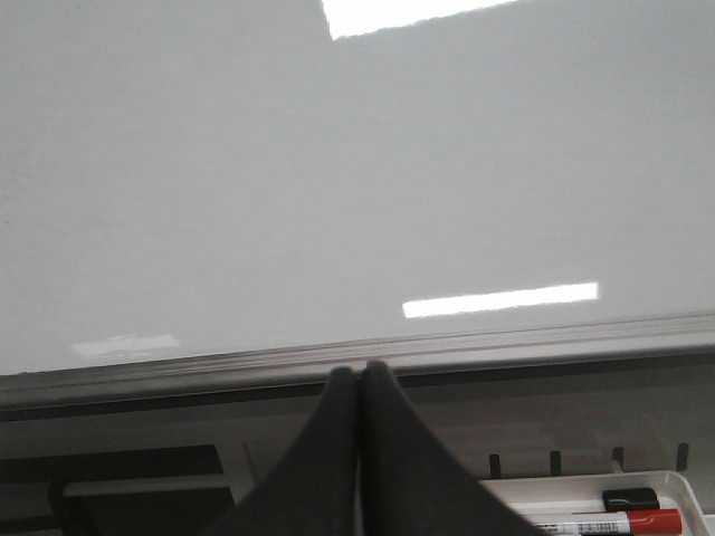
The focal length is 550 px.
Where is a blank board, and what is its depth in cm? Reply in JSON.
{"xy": [336, 168], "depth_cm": 32.1}
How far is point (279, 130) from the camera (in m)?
0.33
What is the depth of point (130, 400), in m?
0.33
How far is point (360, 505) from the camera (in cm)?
9.5
